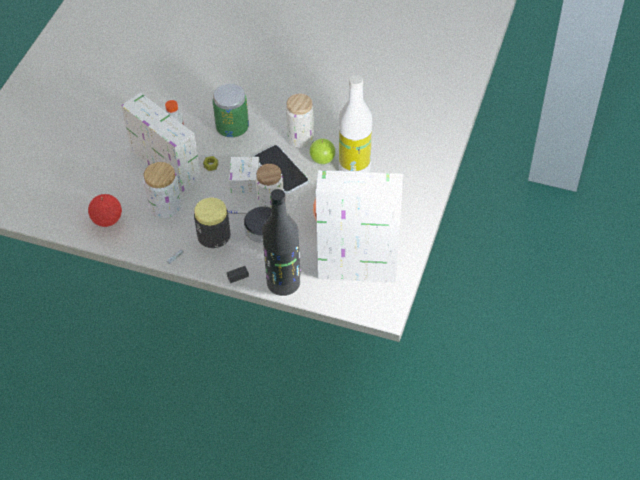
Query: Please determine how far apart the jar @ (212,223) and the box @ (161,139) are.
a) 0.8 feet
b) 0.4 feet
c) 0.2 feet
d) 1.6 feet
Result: a) 0.8 feet
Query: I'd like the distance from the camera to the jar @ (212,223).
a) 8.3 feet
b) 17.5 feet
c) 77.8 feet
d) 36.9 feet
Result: a) 8.3 feet
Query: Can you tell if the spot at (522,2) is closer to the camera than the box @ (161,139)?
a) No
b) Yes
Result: a) No
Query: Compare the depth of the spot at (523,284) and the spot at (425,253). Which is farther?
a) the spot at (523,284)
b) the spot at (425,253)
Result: a) the spot at (523,284)
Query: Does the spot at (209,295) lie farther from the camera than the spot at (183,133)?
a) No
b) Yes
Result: b) Yes
